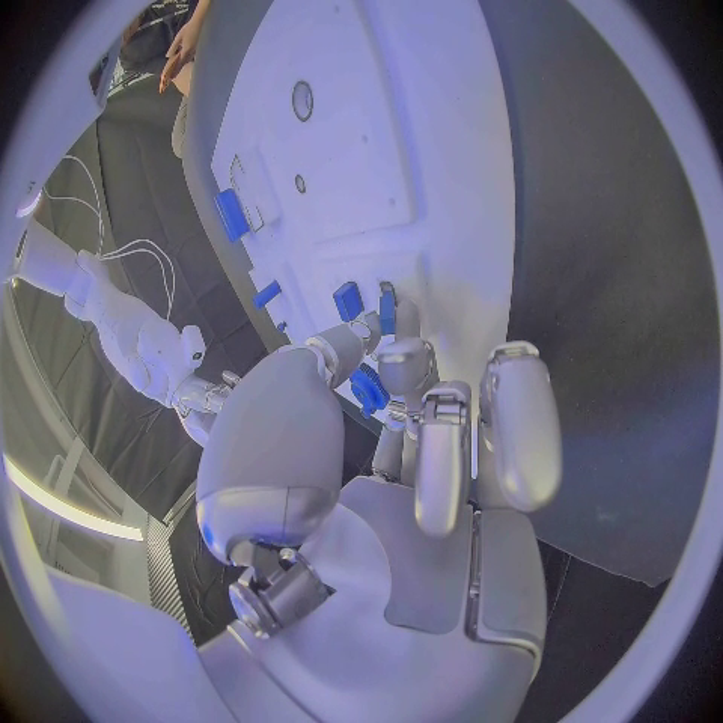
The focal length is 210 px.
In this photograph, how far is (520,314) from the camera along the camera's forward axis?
0.091m

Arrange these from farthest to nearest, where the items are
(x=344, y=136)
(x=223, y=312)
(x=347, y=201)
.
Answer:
1. (x=223, y=312)
2. (x=347, y=201)
3. (x=344, y=136)

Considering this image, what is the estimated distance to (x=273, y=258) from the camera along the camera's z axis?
0.243m

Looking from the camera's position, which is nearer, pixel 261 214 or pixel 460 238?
pixel 460 238

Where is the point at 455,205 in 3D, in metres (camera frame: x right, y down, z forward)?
(0.044, -0.062, 0.083)

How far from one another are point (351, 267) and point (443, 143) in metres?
0.097

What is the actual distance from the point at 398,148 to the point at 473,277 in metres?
0.067

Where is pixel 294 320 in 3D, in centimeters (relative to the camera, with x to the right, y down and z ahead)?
(-10.7, -5.2, 29.1)

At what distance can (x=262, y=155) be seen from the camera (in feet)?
0.471

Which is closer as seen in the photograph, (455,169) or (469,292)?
(455,169)

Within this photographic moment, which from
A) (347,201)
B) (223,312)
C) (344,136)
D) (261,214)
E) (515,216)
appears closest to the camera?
(515,216)

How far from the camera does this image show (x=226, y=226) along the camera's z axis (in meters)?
0.225

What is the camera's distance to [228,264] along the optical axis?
496 millimetres

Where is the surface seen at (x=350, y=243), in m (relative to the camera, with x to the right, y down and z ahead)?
(-0.012, -0.071, 0.140)

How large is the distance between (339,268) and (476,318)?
0.111m

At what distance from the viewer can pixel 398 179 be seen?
89 mm

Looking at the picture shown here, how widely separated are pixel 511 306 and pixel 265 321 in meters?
0.559

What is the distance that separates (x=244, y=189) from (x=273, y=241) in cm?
6.6

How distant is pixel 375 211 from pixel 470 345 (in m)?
0.090

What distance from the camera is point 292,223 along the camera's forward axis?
173mm

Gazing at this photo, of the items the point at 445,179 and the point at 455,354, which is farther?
the point at 455,354

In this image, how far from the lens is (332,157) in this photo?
103 millimetres

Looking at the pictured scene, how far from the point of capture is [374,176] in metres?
0.095
